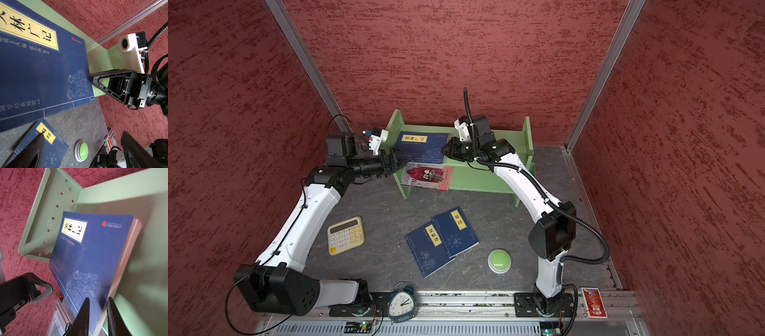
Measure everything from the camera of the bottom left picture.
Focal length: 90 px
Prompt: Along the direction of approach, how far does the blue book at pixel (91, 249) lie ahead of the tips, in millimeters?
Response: 46

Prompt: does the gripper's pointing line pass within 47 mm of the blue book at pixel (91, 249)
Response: yes

